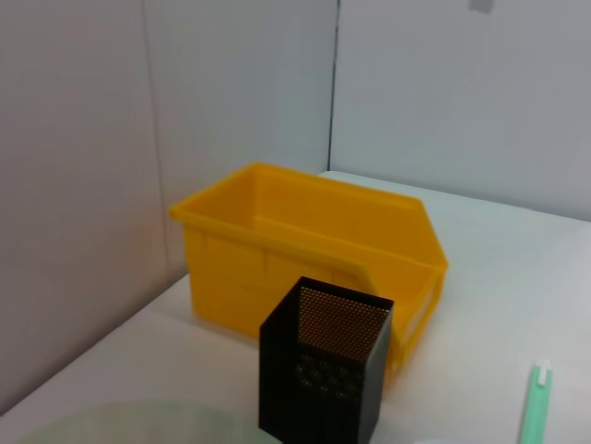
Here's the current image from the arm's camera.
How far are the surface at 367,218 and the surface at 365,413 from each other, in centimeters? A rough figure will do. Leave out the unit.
22

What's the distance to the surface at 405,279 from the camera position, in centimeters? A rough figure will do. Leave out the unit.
54

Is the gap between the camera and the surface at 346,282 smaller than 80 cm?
yes

